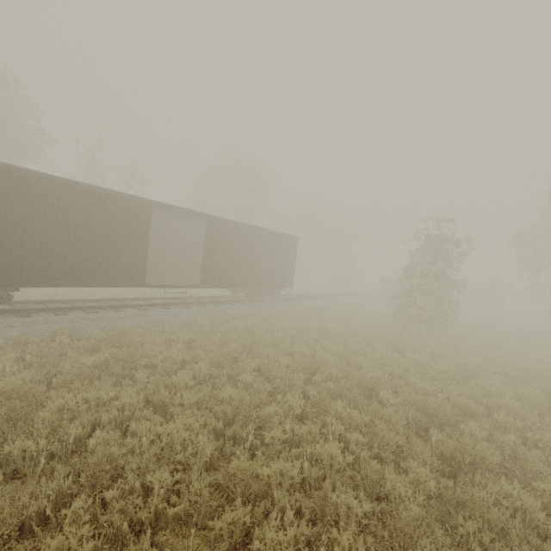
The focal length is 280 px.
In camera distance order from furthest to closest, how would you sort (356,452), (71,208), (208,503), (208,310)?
1. (208,310)
2. (71,208)
3. (356,452)
4. (208,503)

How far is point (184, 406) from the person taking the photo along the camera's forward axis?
5.75 meters

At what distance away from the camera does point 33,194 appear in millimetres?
8703

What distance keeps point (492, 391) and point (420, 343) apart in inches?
215

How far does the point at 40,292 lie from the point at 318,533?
17153mm

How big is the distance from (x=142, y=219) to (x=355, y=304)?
18774 mm

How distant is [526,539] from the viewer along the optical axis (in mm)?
3520

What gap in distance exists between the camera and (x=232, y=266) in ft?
50.3

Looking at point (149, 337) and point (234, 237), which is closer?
point (149, 337)

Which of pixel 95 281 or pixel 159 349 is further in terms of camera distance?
pixel 95 281

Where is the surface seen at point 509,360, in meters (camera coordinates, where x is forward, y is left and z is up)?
(11.10, -9.42, -3.42)

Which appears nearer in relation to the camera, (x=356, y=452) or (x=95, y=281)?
(x=356, y=452)

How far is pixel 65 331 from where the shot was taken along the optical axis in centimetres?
865

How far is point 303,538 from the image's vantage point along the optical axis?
3215 mm

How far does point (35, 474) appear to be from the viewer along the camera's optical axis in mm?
3881

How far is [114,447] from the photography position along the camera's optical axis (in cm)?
436

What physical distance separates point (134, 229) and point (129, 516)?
9955mm

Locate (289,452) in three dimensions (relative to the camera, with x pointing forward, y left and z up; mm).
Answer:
(5203, -268, -3341)

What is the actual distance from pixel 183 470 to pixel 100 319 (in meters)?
8.19

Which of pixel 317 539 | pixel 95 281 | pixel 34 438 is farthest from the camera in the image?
pixel 95 281

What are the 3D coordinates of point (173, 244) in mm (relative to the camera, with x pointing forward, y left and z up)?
(16125, 5971, 1789)

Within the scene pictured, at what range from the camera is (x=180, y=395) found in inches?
252
